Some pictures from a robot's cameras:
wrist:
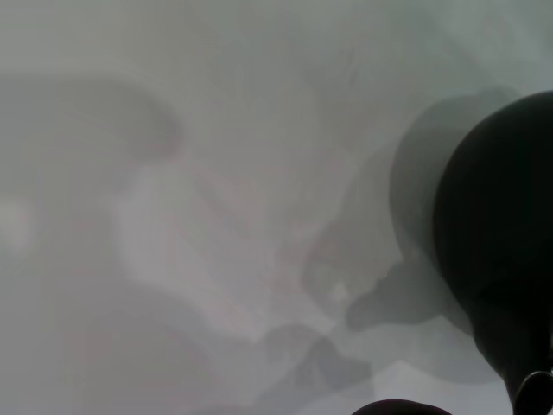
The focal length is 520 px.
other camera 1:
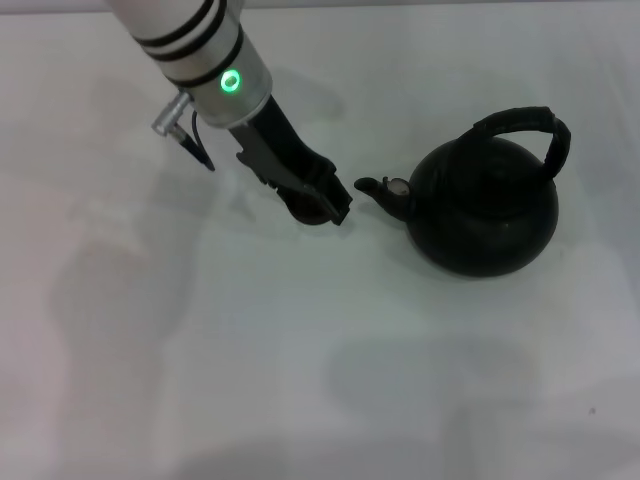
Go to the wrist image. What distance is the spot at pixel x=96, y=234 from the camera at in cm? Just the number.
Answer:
22.6
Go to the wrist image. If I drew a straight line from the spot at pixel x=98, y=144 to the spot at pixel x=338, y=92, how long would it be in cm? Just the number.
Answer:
12.6
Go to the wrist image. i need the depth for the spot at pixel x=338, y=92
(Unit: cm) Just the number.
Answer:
28.2
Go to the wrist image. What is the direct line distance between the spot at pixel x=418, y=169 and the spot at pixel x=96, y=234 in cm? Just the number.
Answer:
16.9
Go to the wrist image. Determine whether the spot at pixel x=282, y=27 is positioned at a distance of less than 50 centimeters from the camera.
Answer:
yes
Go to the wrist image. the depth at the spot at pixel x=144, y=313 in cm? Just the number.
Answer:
22.5
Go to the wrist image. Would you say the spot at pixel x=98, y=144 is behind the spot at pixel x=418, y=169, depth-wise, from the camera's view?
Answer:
no
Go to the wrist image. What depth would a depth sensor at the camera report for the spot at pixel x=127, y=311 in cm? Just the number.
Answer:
22.3
